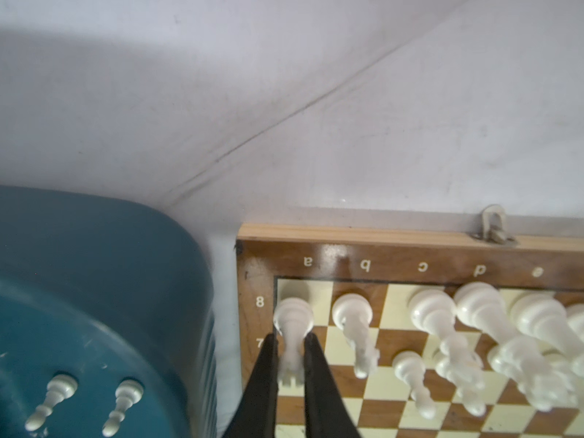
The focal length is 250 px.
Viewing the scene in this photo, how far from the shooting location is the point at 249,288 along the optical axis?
0.12 meters

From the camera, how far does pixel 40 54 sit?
0.294 ft

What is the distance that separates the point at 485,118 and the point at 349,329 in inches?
3.89

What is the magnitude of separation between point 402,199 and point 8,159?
0.18 metres

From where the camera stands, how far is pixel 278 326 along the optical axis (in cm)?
10.6

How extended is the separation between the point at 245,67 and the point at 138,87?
0.142 feet

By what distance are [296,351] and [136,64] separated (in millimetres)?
118

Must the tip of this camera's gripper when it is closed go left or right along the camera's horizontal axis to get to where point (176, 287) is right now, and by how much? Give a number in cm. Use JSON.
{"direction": "left", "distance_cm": 3.8}

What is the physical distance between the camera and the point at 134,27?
86 millimetres

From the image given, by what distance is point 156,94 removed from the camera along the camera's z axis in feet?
0.31

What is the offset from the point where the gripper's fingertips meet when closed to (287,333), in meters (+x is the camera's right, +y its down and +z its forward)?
(0.000, -0.004, 0.002)

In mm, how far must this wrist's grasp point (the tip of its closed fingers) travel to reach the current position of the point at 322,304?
29

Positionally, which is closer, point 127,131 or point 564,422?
point 127,131

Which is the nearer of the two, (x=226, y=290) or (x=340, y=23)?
(x=340, y=23)

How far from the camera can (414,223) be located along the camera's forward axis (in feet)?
0.39

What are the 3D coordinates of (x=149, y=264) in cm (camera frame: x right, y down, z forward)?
(-4.7, 1.4, 8.0)

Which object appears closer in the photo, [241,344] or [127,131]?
[127,131]

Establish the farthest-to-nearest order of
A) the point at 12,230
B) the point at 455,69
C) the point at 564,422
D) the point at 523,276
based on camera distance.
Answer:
the point at 564,422, the point at 523,276, the point at 455,69, the point at 12,230

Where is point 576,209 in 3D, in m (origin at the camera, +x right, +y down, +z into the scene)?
(0.132, -0.004, 0.115)

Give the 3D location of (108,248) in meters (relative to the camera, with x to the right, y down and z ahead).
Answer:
(-0.055, 0.008, 0.073)

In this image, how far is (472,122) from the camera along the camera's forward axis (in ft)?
0.33

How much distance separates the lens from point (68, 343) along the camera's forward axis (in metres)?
0.15

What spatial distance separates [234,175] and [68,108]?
0.233ft

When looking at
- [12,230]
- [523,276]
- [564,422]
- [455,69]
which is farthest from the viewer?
[564,422]

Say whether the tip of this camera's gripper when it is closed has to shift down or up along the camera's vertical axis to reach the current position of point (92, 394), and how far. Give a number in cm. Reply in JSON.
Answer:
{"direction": "down", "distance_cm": 6.3}

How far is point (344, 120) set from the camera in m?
0.10

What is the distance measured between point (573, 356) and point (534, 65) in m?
0.10
